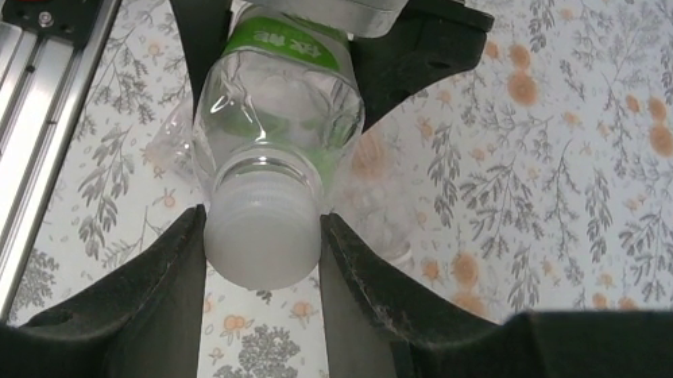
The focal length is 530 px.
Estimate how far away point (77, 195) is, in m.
0.416
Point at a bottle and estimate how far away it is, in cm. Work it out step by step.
Pixel: (277, 124)
Edge pixels: (193, 126), (335, 173)
Span in the image = sqrt((335 - 193)^2 + (173 - 126)^2) = 150 px
Physical span: about 5.3 cm
Depth = focal length * physical span / span in the image = 530 * 5.3 / 150 = 18.7 cm
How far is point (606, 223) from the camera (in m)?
0.570
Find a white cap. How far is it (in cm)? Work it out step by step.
Pixel: (262, 232)
Edge pixels: (262, 170), (262, 289)
Span in the image = 289 - 170 = 119 px
Physical span: about 3.3 cm
Depth = focal length * physical span / span in the image = 530 * 3.3 / 119 = 14.7 cm
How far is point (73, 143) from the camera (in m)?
0.426
